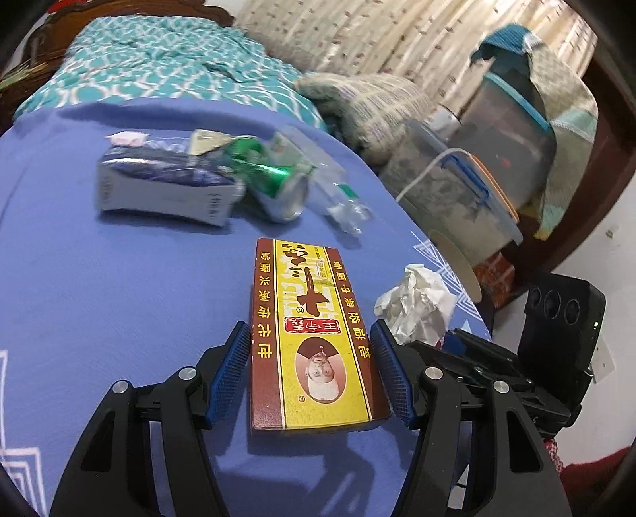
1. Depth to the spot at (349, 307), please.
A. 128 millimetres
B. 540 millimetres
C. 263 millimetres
A
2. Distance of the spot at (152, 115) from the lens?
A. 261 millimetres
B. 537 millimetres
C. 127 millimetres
A
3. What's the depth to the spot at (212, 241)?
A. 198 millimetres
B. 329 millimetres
A
